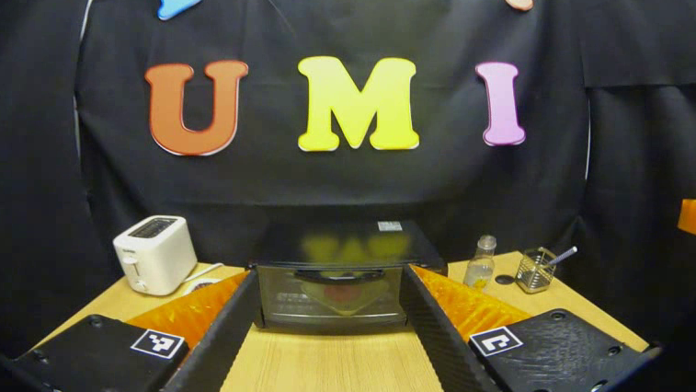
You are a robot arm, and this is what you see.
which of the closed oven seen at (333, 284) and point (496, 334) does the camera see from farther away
the closed oven seen at (333, 284)

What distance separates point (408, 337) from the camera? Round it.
48cm

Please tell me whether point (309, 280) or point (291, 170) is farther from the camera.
point (291, 170)

